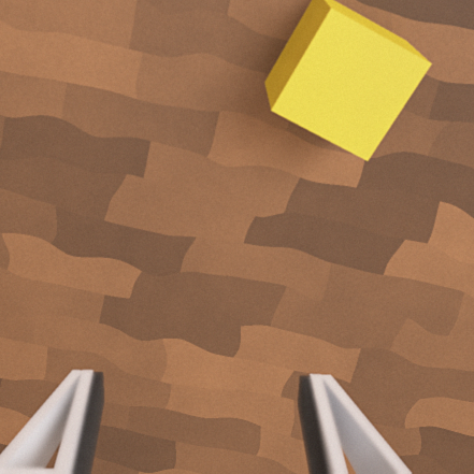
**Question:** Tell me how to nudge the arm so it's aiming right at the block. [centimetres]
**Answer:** Slide 2.9 centimeters to the right and 2.8 centimeters up.

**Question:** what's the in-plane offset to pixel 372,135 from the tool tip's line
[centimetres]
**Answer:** Move 3.6 centimeters to the right and 1.5 centimeters up to align with pixel 372,135.

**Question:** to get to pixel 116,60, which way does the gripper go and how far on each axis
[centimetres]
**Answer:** Head 2.1 centimeters to the left, 2.5 centimeters up and 9.5 centimeters forward.

